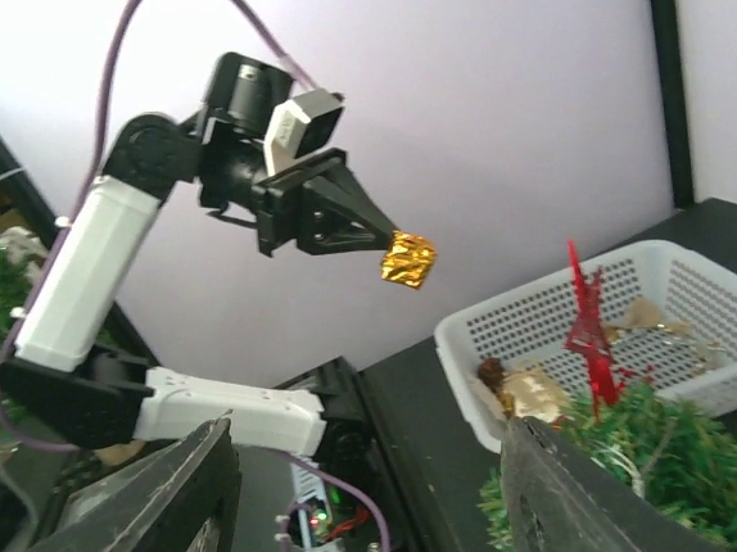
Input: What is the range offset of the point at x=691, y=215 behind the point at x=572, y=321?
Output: 0.17 m.
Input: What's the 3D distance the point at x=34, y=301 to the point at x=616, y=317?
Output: 0.72 m.
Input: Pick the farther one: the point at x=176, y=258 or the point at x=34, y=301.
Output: The point at x=176, y=258.
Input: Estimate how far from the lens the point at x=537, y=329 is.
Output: 0.73 m.
